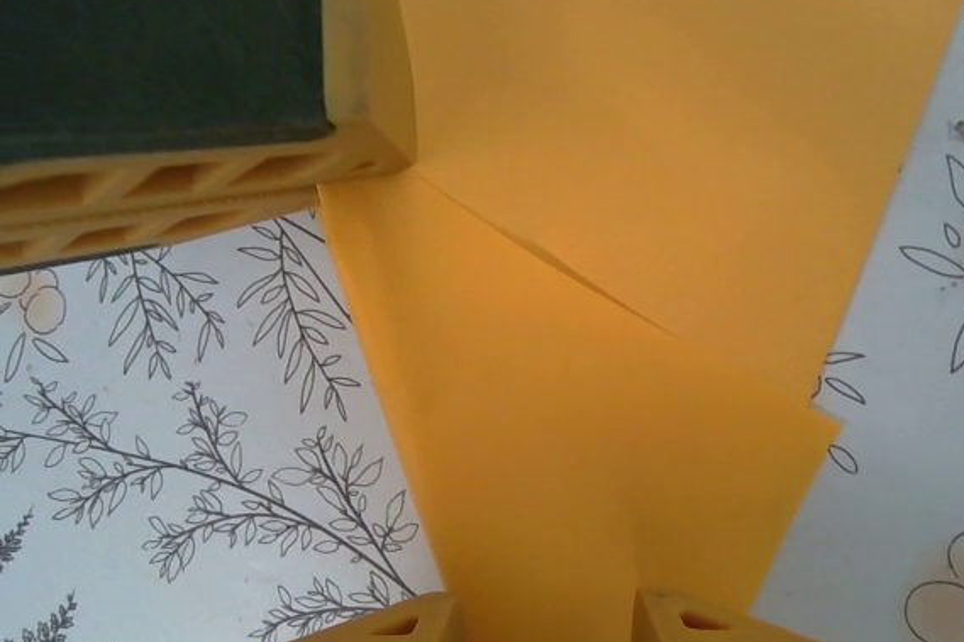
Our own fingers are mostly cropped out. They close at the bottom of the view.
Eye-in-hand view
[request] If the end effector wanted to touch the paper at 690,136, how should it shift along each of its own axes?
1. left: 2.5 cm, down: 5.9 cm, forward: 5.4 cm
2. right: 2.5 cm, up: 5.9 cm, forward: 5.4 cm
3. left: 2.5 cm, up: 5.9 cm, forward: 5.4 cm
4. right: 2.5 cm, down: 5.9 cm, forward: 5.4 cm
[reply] 2
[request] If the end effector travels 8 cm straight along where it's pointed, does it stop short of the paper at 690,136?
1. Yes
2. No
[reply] 2
